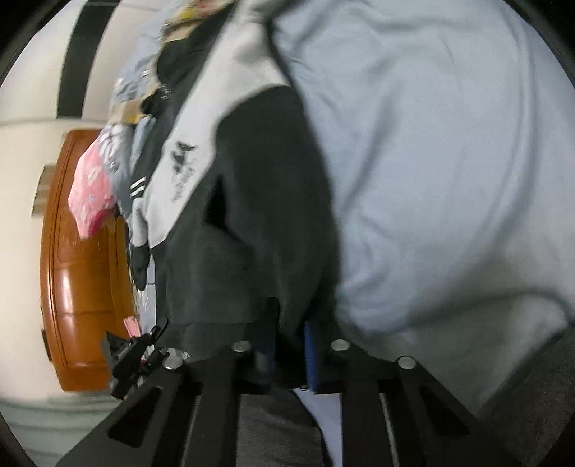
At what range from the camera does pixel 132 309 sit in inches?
38.24

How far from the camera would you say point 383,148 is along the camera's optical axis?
0.310 ft

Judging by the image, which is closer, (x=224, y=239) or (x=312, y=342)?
(x=312, y=342)

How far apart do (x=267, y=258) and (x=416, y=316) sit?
0.09 m

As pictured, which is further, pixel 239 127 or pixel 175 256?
pixel 175 256

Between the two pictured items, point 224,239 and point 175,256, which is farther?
point 175,256

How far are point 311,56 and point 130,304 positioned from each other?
51.64 inches

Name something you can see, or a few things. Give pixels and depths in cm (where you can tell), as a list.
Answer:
- bedsheet [431,161]: 7.8 cm
- jacket [251,200]: 12.8 cm
- pink garment [91,194]
- brown wooden door [79,272]

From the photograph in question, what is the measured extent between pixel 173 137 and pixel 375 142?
0.953 feet

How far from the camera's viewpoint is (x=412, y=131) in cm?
8.3

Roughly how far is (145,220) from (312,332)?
456 millimetres

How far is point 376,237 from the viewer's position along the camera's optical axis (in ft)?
0.33

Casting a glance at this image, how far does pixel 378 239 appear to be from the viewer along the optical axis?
99mm

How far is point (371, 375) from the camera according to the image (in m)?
0.06

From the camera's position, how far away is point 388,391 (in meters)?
0.06

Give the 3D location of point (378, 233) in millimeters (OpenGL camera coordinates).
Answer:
(45, 5, -99)

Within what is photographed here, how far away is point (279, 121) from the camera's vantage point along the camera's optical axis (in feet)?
0.41

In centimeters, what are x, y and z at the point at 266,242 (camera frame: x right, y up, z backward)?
(-1.0, 0.1, -12.4)
